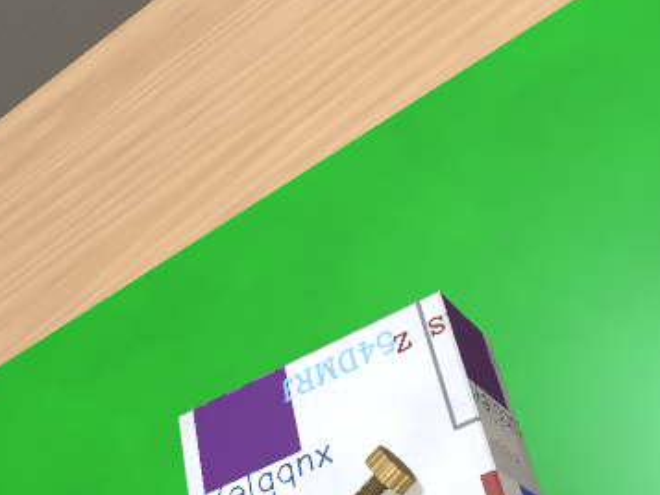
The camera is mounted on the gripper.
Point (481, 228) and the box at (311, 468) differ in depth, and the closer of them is the box at (311, 468).
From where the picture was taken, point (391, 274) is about 0.28 m away.
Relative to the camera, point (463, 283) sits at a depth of 0.26 m.
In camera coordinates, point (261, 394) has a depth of 0.24 m.
